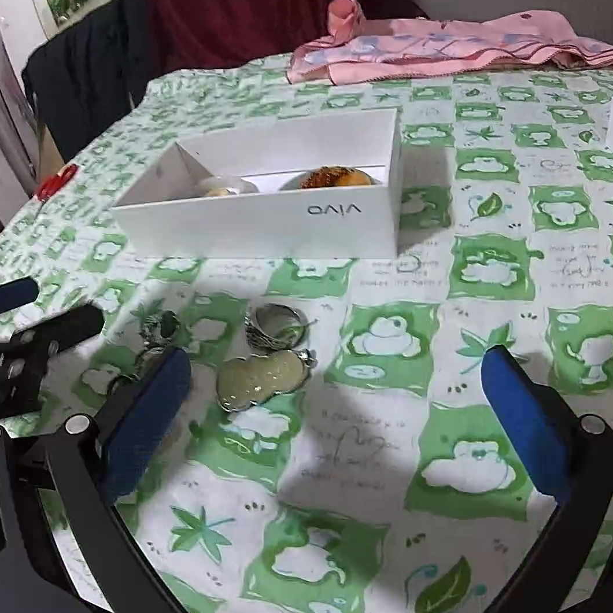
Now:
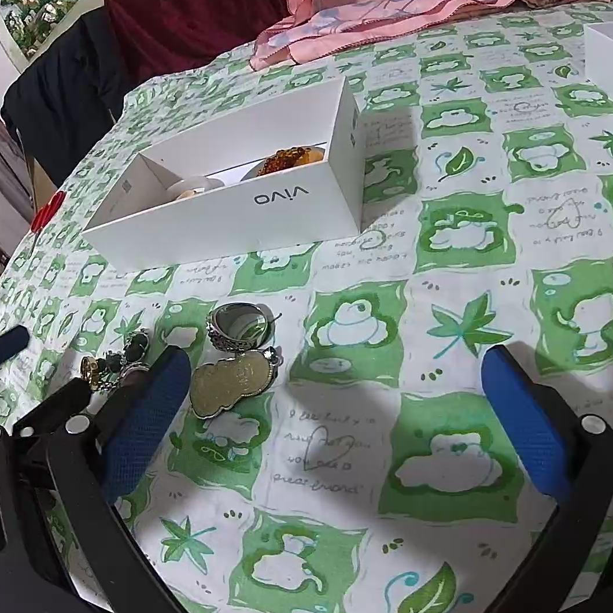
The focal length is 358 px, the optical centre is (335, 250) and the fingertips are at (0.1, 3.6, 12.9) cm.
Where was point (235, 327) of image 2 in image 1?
[269, 327]
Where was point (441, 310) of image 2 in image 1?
[469, 334]
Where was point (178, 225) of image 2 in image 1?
[217, 220]
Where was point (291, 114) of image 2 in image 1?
[337, 136]
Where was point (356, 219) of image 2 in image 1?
[395, 243]
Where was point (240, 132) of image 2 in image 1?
[283, 142]
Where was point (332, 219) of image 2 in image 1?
[372, 240]
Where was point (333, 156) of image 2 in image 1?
[390, 183]
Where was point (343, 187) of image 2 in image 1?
[392, 213]
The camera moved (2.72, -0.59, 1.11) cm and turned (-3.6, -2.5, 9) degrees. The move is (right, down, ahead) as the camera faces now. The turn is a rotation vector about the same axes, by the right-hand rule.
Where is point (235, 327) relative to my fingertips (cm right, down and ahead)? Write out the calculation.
In image 1: (269, 327)
Lens distortion: small
With the camera's turn undone = (269, 327) rotated by (3.6, 2.5, -9) degrees = (297, 311)
Parallax in x = 297 − 235 = 62 px
Pixels from centre = 297 − 335 = -38 px
Depth = (focal length × move right − pixels from centre × move ahead) / parallax = (358 × 2.72 − (-38) × 1.11) / 62 = (973.76 − (-42.18)) / 62 = 1015.94 / 62 = 16.4 cm
Right of the camera ≈ -4.8 cm
Down from the camera ≈ 3.7 cm
Offset = (right, down, depth) − fingertips = (-4.8, 3.7, 16.4) − (0.1, 3.6, 12.9) = (-4.9, 0.1, 3.5) cm
Between the fingers? no
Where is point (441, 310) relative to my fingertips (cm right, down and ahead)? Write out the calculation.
In image 1: (469, 334)
Lens distortion: too large to triangulate
Depth by eye ≈ 13.0 cm
Right of the camera ≈ 4.0 cm
Down from the camera ≈ 2.3 cm
Offset = (right, down, depth) − fingertips = (4.0, 2.3, 13.0) − (0.1, 3.6, 12.9) = (3.9, -1.3, 0.1) cm
Between the fingers? maybe
